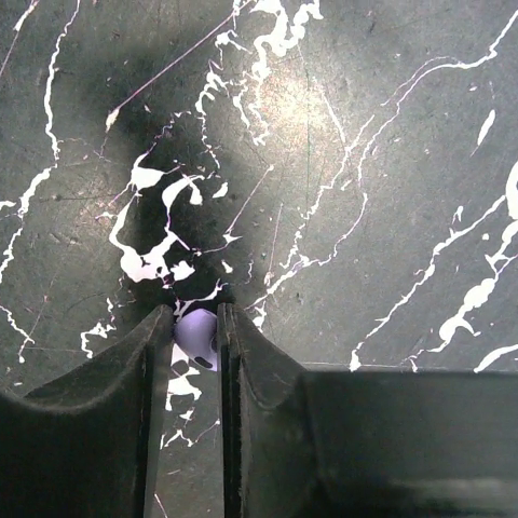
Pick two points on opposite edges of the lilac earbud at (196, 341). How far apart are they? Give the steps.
Physical size ≈ 1.9 cm
Opposite edges: (195, 311), (197, 363)
Size in pixels = sqrt((197 - 195)^2 + (363 - 311)^2) = 52 px
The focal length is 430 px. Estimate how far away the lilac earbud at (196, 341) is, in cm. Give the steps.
Depth = focal length * physical size / size in pixels = 430 * 1.9 / 52 = 15.7 cm
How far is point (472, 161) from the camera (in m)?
0.136
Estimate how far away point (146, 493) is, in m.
0.087
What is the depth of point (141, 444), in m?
0.080
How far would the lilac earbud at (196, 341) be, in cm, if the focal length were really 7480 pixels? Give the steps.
Depth = focal length * physical size / size in pixels = 7480 * 1.9 / 52 = 273.3 cm
